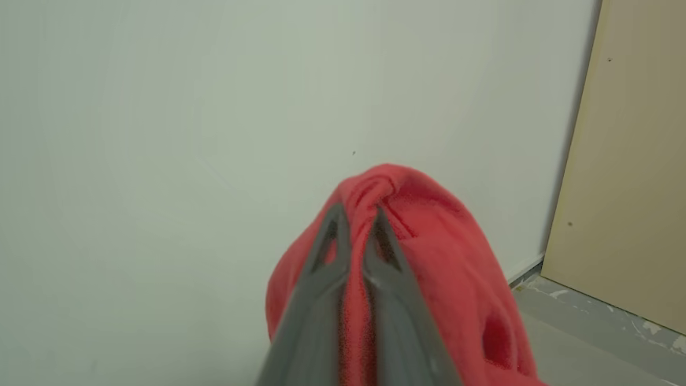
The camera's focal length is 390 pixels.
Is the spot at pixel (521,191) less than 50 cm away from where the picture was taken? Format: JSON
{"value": false}

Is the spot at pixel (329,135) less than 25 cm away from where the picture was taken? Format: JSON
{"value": false}

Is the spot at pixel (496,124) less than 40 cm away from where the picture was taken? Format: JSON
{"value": false}

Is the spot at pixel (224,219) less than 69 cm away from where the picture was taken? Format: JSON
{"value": true}

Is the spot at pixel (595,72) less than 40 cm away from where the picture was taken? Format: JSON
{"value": false}

